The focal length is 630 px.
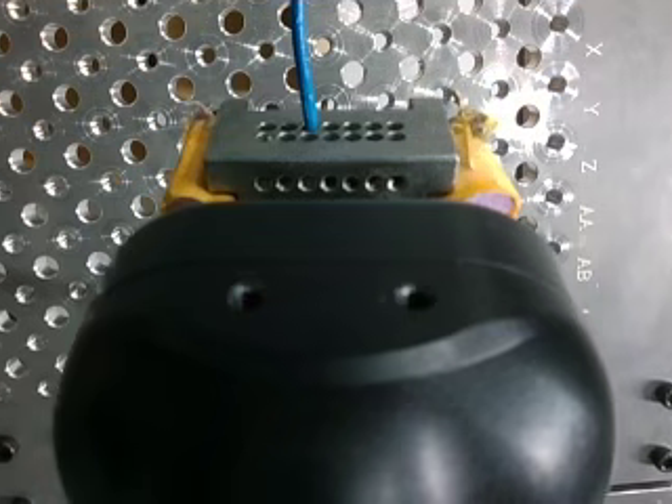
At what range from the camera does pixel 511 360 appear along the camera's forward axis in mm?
73

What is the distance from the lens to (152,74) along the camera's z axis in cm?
21.6

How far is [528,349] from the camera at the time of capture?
74mm

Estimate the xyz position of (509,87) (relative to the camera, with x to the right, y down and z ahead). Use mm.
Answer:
(61, -58, 226)

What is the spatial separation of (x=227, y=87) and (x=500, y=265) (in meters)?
0.160

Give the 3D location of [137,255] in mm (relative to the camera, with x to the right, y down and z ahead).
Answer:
(-28, 0, 86)

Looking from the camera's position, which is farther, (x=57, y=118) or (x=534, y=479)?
(x=57, y=118)

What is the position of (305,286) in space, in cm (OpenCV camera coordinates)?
(-0.4, 0.4, 7.7)

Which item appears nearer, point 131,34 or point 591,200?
point 131,34

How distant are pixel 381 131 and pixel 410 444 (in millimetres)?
74

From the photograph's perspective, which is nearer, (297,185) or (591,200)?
(297,185)

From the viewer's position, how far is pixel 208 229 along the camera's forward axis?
87 millimetres

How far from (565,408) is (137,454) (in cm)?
5.0

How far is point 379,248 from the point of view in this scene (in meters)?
0.083

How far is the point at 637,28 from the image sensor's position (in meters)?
0.223

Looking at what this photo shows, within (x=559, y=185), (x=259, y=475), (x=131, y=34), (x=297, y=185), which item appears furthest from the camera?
(x=559, y=185)

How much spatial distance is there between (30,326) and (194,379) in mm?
199

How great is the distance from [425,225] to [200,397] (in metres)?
0.039

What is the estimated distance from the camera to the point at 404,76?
0.730 feet

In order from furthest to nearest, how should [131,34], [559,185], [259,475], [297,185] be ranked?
[559,185] → [131,34] → [297,185] → [259,475]

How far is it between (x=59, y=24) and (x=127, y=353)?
17.6 centimetres

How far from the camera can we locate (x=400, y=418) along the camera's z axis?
0.067 meters

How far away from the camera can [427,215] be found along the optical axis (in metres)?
0.090
